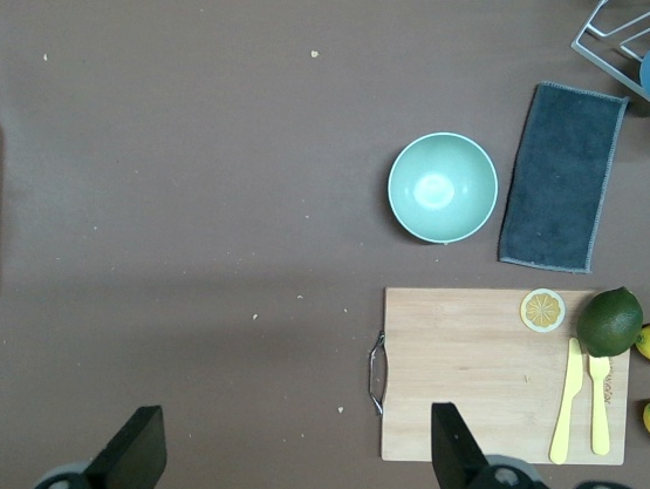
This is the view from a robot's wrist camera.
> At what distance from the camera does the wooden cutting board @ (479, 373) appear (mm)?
Maybe 602 millimetres.
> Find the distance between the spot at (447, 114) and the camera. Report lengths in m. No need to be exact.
Its depth is about 0.59 metres.
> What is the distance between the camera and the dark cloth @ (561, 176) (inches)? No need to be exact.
I'd say 23 inches.
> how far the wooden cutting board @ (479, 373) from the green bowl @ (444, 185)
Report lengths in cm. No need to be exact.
Roughly 25 centimetres.
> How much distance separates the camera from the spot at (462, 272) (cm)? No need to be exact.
I'd estimate 61 centimetres.
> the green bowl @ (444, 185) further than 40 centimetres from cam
yes
